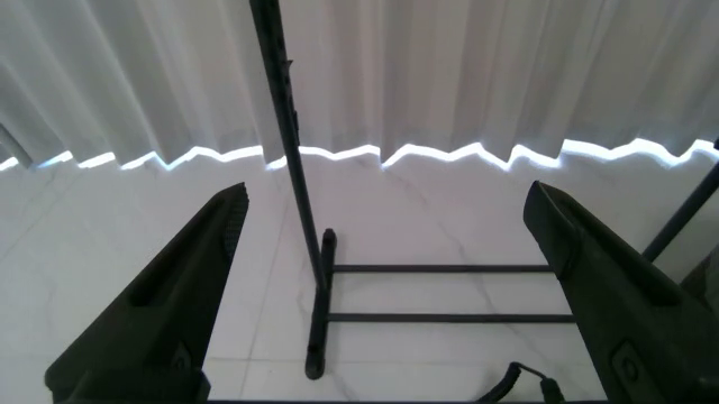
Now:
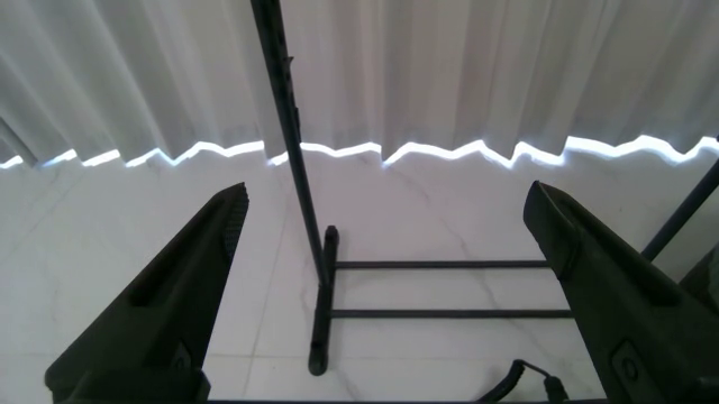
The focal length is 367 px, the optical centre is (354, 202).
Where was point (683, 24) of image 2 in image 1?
[679, 29]
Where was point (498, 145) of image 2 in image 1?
[495, 147]
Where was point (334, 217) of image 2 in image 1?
[332, 220]
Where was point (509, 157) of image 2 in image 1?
[506, 160]
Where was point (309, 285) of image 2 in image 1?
[306, 288]
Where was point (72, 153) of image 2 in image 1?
[68, 154]
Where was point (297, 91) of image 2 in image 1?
[295, 94]
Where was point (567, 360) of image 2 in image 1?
[565, 366]
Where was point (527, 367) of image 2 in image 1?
[523, 369]
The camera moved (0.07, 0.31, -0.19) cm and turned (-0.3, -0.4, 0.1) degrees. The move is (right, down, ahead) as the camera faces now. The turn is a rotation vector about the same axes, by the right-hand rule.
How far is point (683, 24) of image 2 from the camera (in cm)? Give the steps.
Match in image 1: (679, 29)
Lens distortion: small
Without the rotation = (679, 29) rotated by (0.3, 0.4, -0.1) degrees = (684, 25)
Disparity in x = 684 - 683 = 1 px, too small to triangulate
Depth by eye ≈ 104.1 cm
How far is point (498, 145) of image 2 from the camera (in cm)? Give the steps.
Match in image 1: (495, 147)
Lens distortion: small
Without the rotation = (495, 147) rotated by (0.3, 0.4, -0.1) degrees = (498, 145)
Disparity in x = 498 - 498 = 0 px, too small to triangulate
Depth by eye ≈ 131.7 cm
